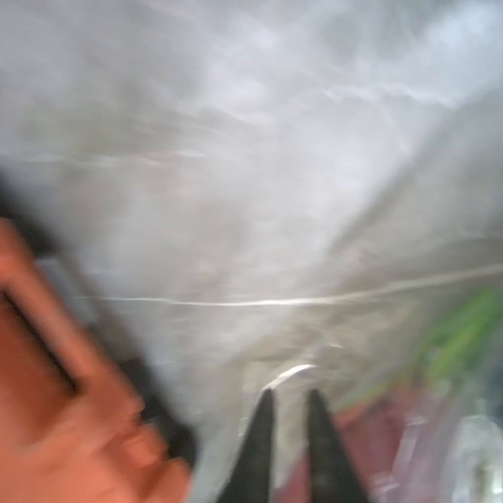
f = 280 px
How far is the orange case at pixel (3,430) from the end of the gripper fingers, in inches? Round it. 7 inches
